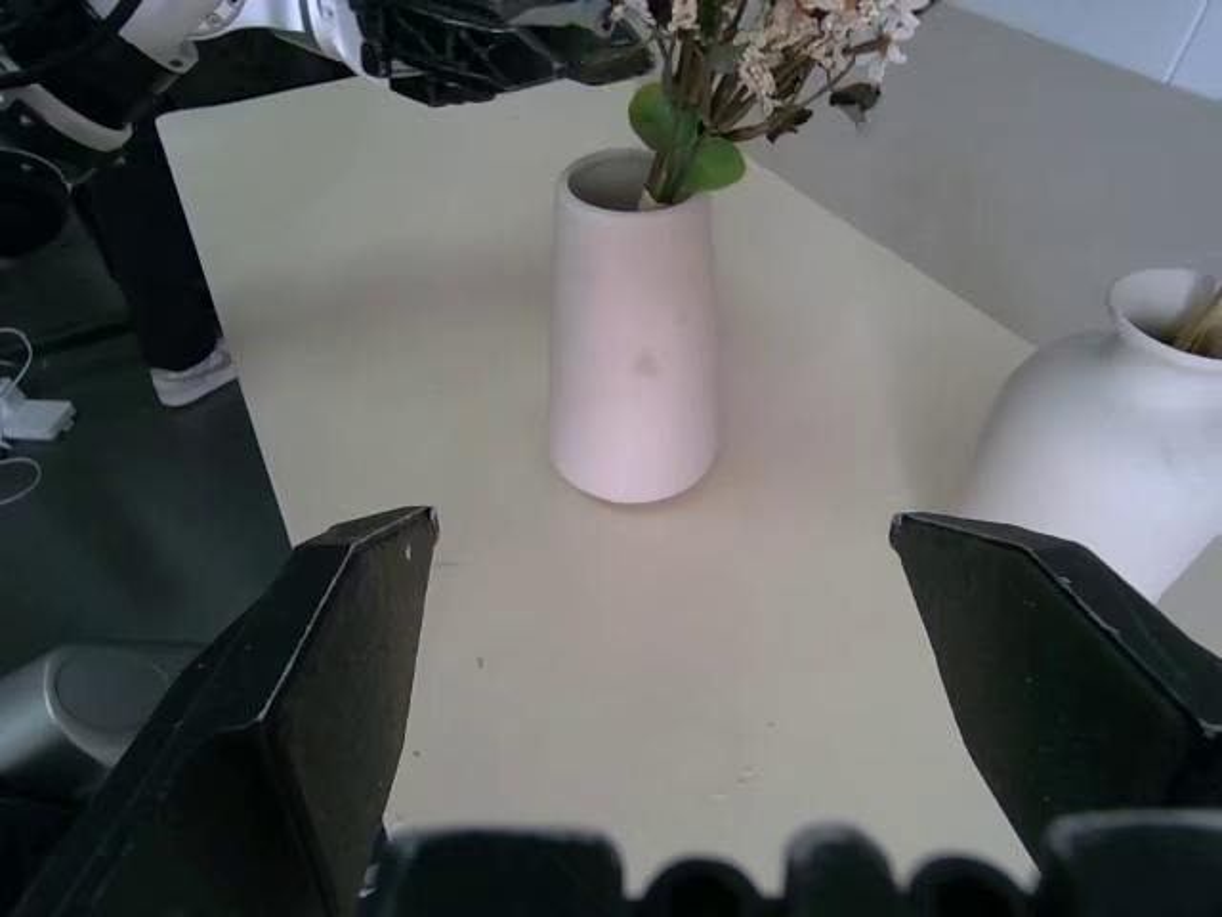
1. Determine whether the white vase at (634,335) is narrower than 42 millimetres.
No
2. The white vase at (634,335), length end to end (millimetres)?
148
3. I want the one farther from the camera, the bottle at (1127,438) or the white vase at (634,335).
white vase
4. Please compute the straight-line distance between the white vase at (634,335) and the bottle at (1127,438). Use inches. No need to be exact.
6
